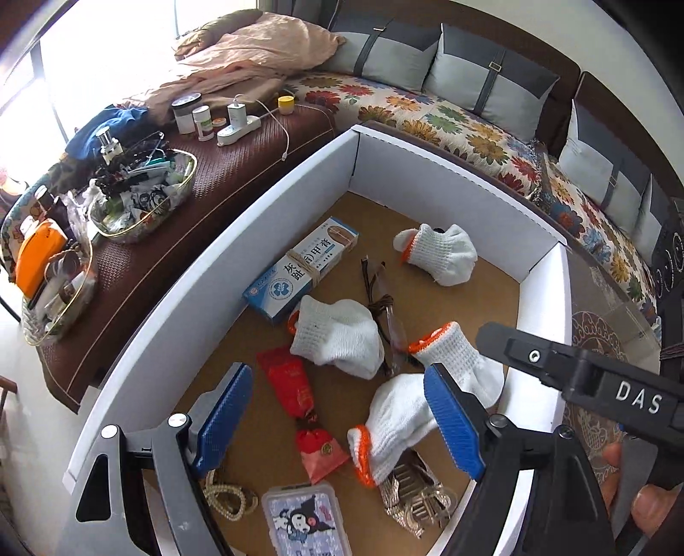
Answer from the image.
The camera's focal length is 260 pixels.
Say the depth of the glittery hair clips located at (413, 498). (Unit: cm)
15.6
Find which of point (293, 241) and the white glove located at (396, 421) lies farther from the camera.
point (293, 241)
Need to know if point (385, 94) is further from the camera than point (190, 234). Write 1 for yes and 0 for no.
1
